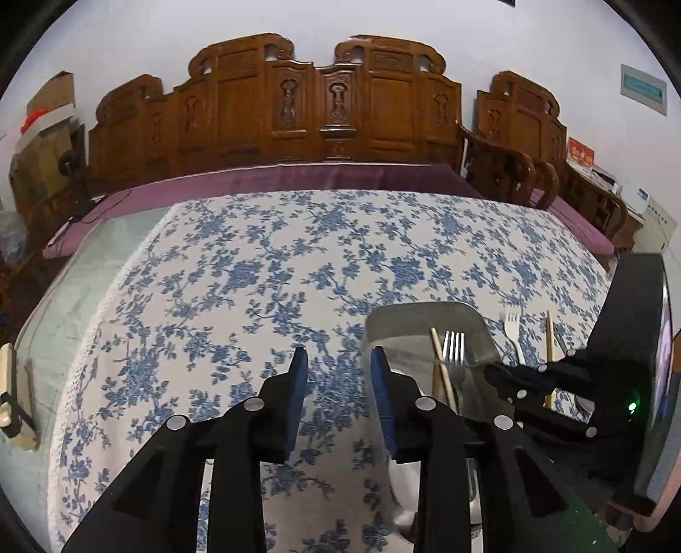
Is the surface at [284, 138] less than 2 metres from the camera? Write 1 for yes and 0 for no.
1

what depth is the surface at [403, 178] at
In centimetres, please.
About 92.9 centimetres.

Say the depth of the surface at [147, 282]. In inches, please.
Roughly 13.0 inches.

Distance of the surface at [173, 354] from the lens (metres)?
About 0.250 metres.

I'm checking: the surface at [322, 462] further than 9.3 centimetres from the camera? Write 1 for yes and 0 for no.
1

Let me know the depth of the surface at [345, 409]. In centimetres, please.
It's 22.1 centimetres away.

